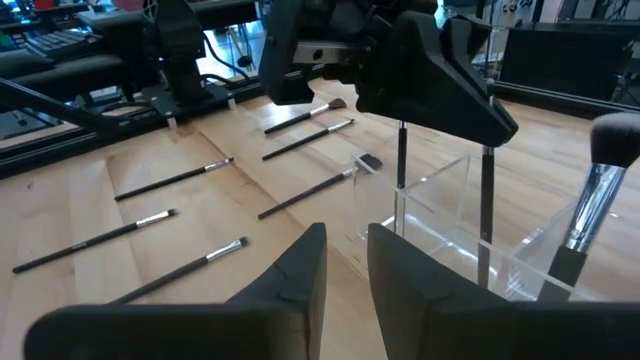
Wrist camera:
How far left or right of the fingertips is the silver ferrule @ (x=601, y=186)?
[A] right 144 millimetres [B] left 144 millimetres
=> A
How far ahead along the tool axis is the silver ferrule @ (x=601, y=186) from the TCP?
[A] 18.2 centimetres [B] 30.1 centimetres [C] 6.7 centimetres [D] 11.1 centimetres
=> C
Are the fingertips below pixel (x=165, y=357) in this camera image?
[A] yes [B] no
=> B
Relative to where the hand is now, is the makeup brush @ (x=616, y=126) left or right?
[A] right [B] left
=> A
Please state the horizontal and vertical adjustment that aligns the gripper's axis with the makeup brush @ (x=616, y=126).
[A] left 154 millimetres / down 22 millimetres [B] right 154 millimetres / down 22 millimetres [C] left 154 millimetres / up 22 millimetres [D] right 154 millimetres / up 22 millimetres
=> D
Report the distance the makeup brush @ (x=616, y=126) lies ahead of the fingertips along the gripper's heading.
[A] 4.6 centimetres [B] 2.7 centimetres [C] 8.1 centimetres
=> C
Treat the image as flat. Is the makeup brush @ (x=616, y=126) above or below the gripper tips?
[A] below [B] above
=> B
